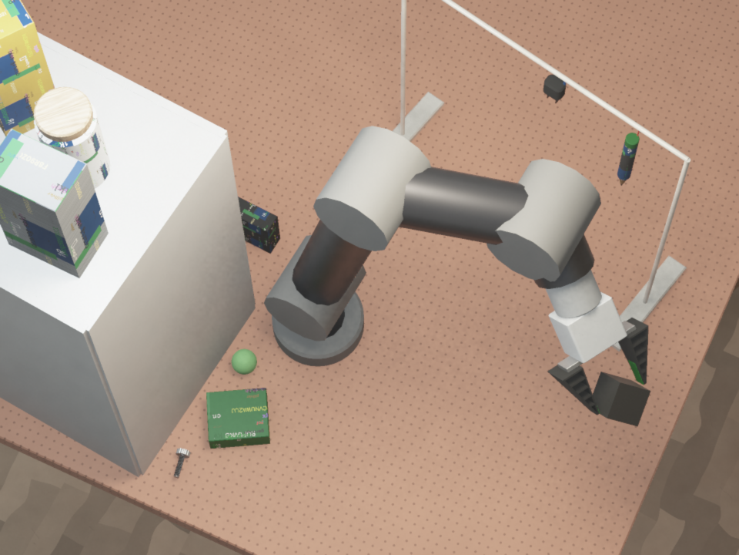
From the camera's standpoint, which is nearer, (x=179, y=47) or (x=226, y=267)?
(x=226, y=267)

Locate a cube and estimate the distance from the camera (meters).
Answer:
[620,398], 2.192 meters

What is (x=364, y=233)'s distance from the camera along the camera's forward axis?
2.07 metres

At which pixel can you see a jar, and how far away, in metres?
[72,129], 1.978 metres

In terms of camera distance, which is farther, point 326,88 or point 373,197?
point 326,88

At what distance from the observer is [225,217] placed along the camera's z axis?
225.9cm

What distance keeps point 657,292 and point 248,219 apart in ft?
1.90

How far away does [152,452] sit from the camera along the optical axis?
2.45 m

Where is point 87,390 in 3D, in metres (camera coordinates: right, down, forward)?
(-0.342, 0.137, 2.220)

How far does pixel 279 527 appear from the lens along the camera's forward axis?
2430mm

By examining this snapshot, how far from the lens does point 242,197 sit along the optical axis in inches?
103.91

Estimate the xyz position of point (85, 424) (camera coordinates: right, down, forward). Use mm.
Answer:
(-367, 190, 2371)

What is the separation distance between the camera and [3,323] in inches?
85.47

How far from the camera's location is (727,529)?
3347 mm

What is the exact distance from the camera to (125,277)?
204.9 centimetres

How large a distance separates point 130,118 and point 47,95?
0.517 feet

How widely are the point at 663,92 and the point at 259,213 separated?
0.64 metres

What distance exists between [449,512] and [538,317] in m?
0.31

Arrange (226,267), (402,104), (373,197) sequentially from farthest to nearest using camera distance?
(402,104), (226,267), (373,197)
